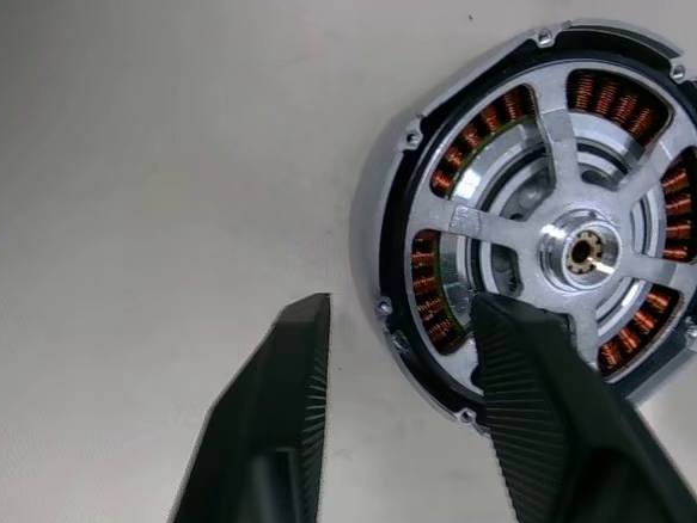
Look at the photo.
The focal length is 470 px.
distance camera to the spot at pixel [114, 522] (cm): 12.0
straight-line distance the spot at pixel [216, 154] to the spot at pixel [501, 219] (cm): 6.6
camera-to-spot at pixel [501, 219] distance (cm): 10.1
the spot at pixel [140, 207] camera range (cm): 10.8
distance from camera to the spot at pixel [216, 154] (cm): 11.0
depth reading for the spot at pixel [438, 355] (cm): 10.6
